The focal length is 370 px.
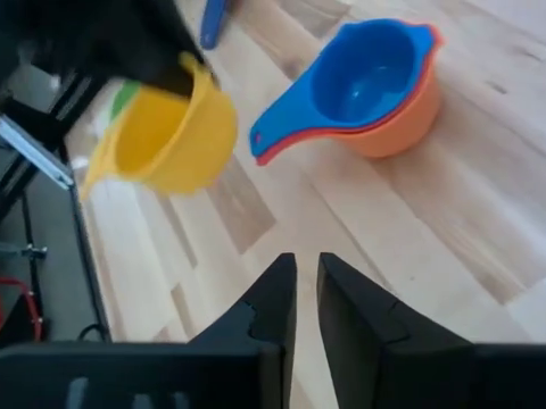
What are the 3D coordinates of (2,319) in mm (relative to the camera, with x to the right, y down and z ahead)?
(-1497, 639, 2016)

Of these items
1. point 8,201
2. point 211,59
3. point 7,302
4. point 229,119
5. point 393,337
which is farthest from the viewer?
point 7,302

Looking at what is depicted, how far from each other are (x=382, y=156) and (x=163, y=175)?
0.530 ft

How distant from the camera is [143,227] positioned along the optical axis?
41.5 cm

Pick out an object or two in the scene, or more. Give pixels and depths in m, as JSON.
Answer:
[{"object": "orange cup", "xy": [403, 123], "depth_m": 0.231}, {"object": "blue cup", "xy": [370, 69], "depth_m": 0.271}]

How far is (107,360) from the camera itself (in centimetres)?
3.4

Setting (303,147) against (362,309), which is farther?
(303,147)

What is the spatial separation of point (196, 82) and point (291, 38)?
219 millimetres

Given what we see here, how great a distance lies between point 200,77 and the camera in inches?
7.18

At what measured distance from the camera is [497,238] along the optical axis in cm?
21.7

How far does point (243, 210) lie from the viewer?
337 mm

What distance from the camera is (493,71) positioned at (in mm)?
246

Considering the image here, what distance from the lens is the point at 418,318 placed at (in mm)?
67

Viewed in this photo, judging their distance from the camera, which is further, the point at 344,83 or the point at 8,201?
the point at 8,201

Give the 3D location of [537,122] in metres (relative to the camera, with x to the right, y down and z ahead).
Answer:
(0.161, -0.050, 0.223)

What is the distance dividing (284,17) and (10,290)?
2.48 m

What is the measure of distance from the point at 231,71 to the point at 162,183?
0.26m

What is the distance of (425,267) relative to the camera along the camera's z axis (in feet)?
0.77
